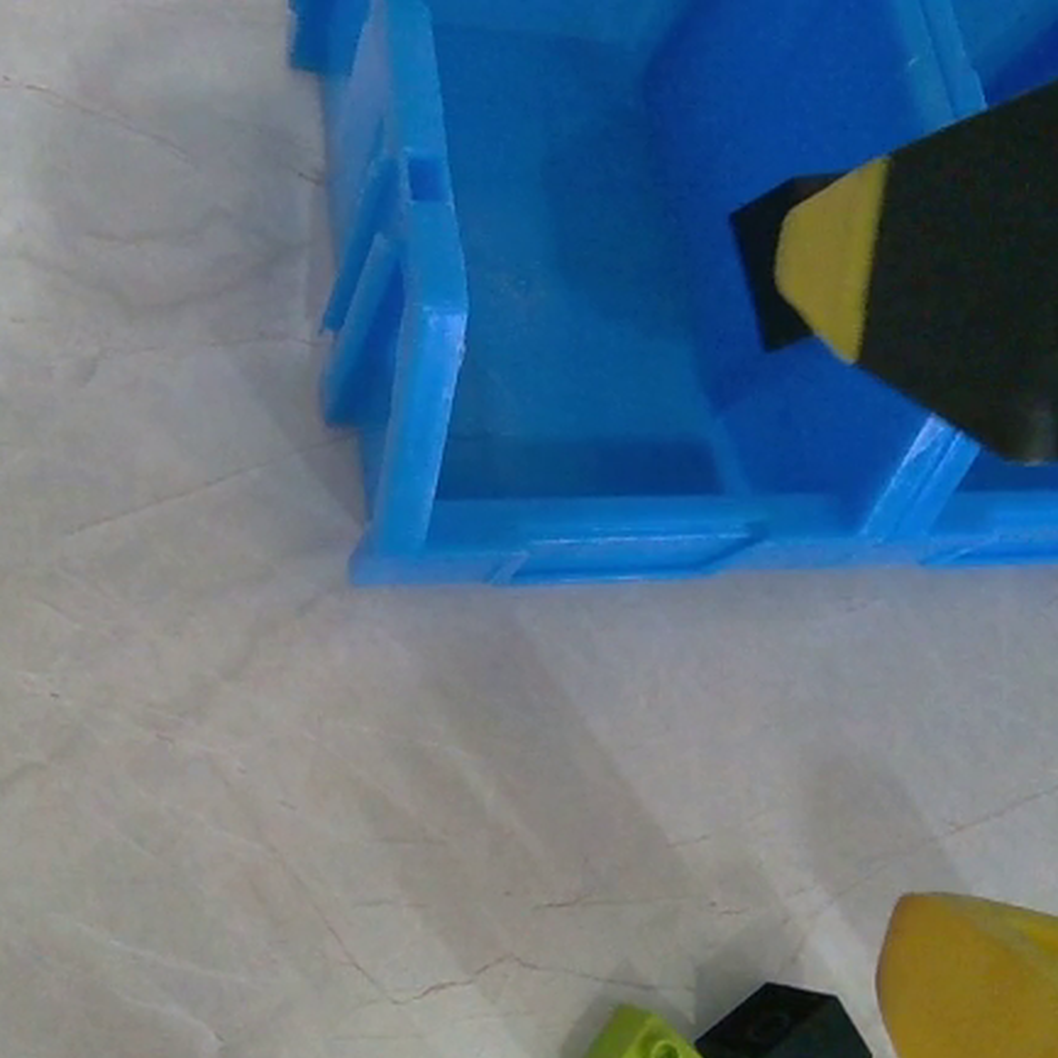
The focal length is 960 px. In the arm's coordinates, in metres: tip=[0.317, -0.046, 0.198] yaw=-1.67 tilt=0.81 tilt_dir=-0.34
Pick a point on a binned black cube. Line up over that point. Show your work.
Binned black cube: at (790, 1049)
Spot straight below the gripper: (229, 925)
Offset right in the picture ≈ 0.147 m
Offset up in the picture ≈ -0.032 m
Picture right, in the arm's axes = (cos(yaw), sin(yaw)) = (cos(-1.67), sin(-1.67)) = (-0.099, -0.995)
Picture up, in the arm's axes = (-sin(yaw), cos(yaw)) = (0.995, -0.099)
Move = offset right × picture right + offset up × picture up = 0.147 × (-0.099, -0.995) + (-0.032) × (0.995, -0.099) = (-0.046, -0.143) m
New position = tip + move = (0.317, -0.046) + (-0.046, -0.143) = (0.271, -0.189) m
Length of the move = √((-0.046)² + (-0.143)²) = 0.150 m
Lined up before the move (within 0.02 m)? 0.150 ≥ 0.02, so no
